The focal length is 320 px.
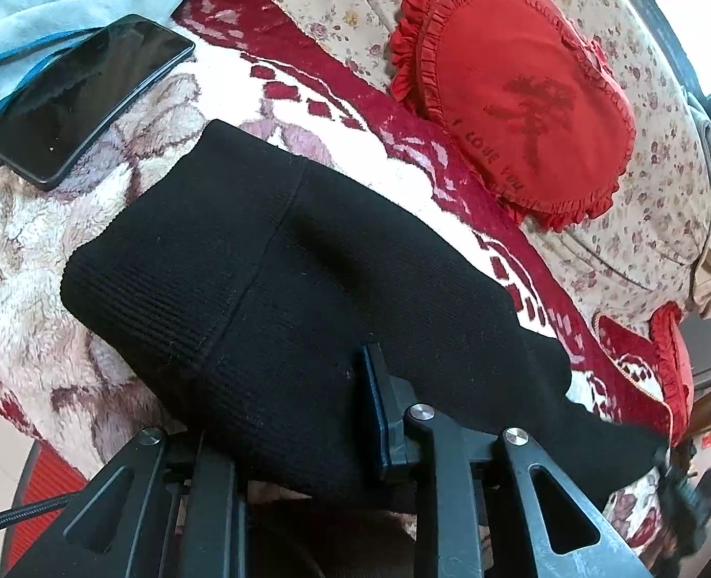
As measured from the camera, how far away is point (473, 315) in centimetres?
15.5

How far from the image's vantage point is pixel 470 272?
16.3 cm

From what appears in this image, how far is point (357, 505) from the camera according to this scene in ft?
0.269

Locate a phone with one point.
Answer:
(84, 98)

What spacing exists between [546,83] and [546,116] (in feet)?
0.149

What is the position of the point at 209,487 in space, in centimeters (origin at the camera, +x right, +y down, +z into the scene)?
(-3.1, 4.5, 5.4)

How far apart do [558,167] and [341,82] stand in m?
0.315

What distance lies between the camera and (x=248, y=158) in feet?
0.413

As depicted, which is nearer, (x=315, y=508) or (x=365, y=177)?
(x=315, y=508)

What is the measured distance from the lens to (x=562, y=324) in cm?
32.9

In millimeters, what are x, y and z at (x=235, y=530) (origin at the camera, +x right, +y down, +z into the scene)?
(-23, 50, 47)

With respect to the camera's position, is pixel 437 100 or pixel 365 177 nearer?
pixel 365 177

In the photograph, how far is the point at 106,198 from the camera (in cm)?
10.9

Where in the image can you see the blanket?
[27,262]

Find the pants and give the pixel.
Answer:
(313, 272)

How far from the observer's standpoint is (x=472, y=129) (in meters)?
0.349

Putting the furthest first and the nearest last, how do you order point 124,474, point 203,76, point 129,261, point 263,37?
point 263,37 → point 203,76 → point 129,261 → point 124,474

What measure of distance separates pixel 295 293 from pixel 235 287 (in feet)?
0.075

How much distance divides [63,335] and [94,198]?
66mm

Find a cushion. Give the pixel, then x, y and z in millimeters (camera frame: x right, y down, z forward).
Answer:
(518, 103), at (210, -227, 306)

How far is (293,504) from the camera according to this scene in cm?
13.2
